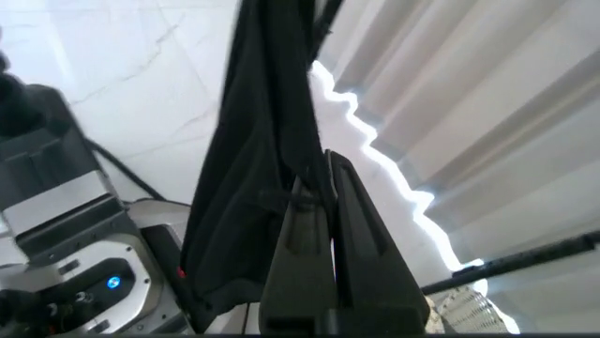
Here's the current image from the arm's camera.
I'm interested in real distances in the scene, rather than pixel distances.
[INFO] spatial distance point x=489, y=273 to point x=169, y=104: 1.21 metres
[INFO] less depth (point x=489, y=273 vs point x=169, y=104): point x=489, y=273
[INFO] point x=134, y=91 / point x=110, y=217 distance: 0.87 metres
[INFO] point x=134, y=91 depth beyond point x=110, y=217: 0.70 metres
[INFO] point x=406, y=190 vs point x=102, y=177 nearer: point x=102, y=177
